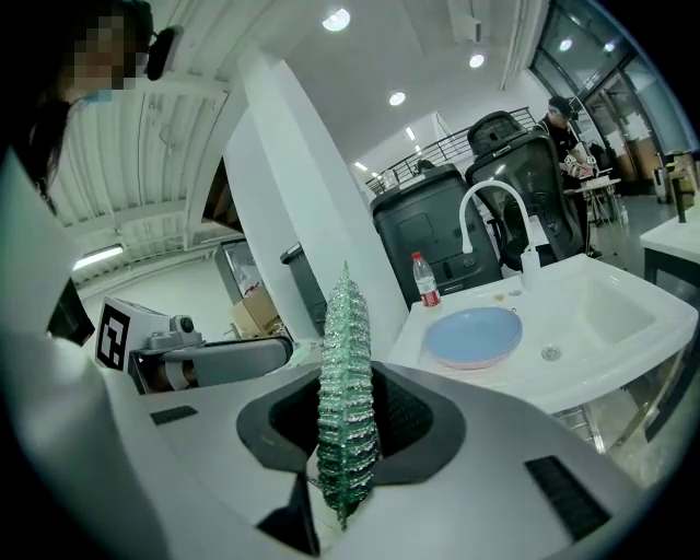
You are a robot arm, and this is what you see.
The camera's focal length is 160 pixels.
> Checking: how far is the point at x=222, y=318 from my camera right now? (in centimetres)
278.9
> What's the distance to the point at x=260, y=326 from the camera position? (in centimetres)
120.2
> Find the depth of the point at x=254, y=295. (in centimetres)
124.9
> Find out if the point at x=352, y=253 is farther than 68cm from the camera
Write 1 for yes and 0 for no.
0
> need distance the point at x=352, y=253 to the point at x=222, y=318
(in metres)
3.576
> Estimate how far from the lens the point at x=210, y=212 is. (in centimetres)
198.9
